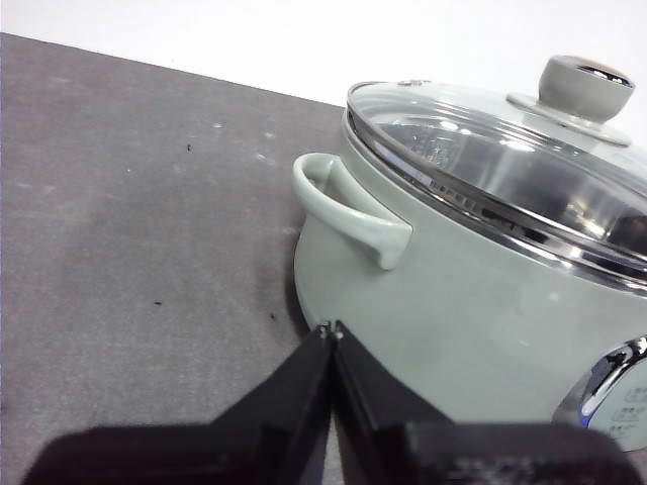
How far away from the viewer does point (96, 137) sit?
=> Its depth is about 45.0 centimetres.
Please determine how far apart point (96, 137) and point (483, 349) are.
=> ~41.2 centimetres
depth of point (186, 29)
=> Point (186, 29) sits about 67.4 centimetres away.
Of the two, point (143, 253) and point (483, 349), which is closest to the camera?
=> Pretty sure it's point (483, 349).
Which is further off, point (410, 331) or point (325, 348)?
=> Point (410, 331) is farther.
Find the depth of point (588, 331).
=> Close to 19.7 centimetres.
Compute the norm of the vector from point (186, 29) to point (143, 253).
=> Roughly 47.7 centimetres.
